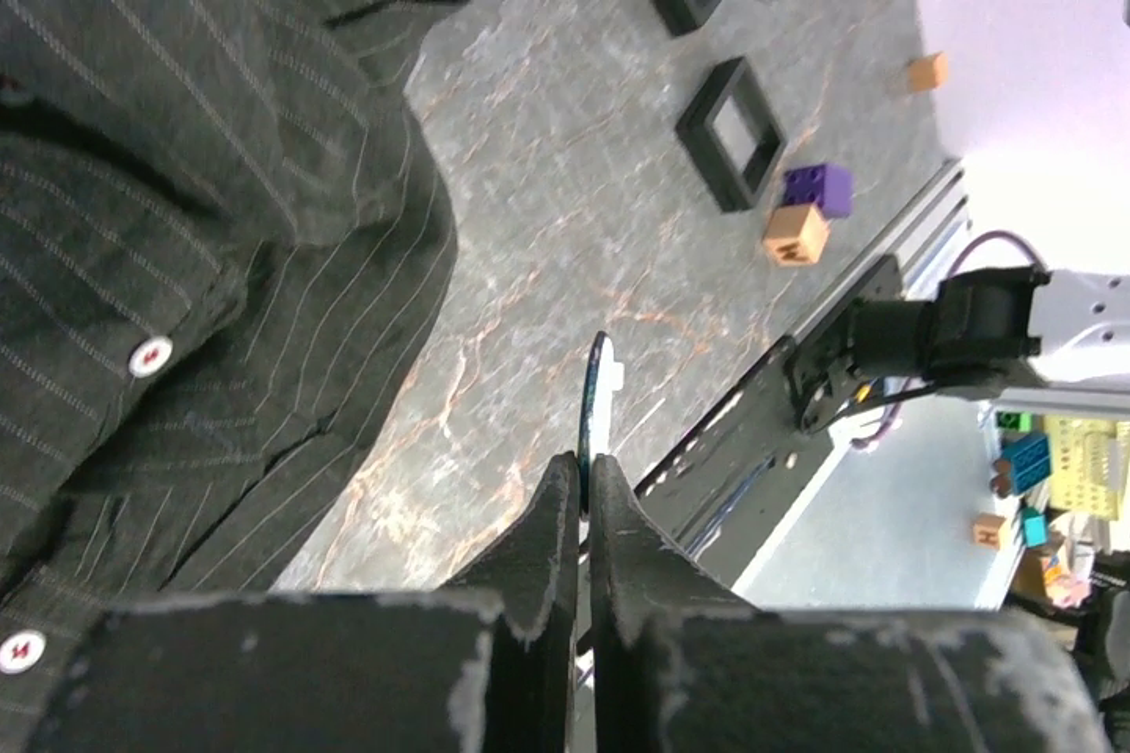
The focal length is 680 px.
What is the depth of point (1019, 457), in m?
0.844
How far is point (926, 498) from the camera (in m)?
0.708
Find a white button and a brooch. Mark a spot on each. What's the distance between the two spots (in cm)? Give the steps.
White button: pixel (148, 355), depth ≈ 17.3 cm
Brooch: pixel (597, 397), depth ≈ 14.1 cm
Difference across the image ≈ 11.6 cm
Depth difference = 17.3 - 14.1 = 3.2 cm
Total distance = √(difference across the image² + depth difference²) = √(11.6² + 3.2²) = 12.0 cm
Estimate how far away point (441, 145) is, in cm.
30.0
